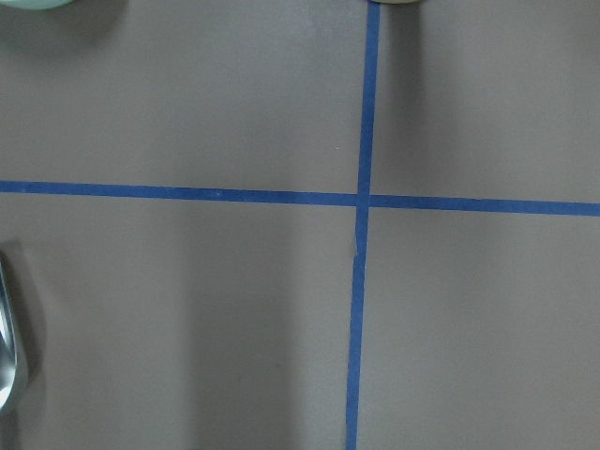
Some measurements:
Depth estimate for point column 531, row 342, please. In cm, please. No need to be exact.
Its depth is about 34 centimetres.

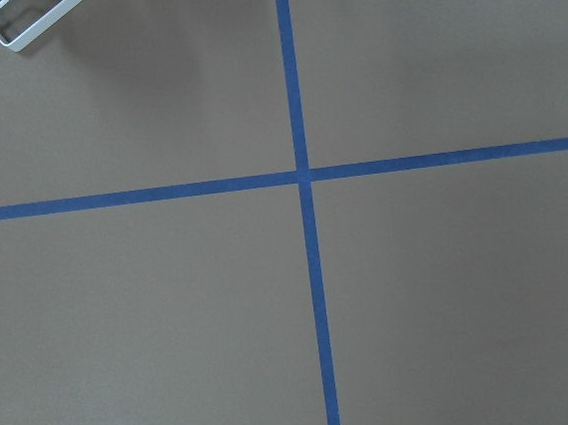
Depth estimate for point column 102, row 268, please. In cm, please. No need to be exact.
Its depth is about 36 centimetres.

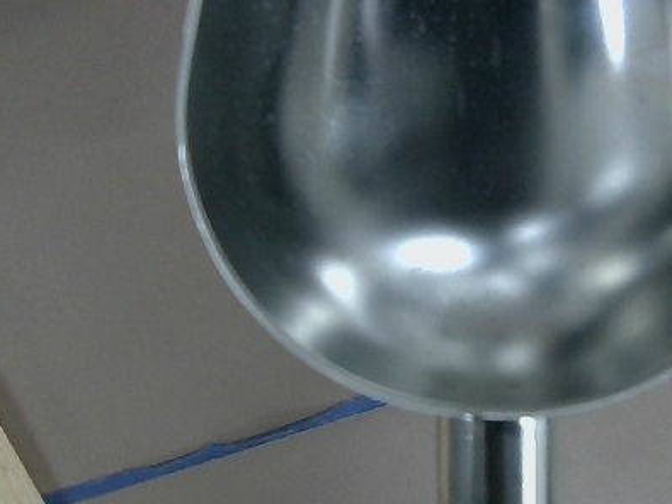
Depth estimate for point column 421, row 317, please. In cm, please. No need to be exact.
Its depth is about 11 centimetres.

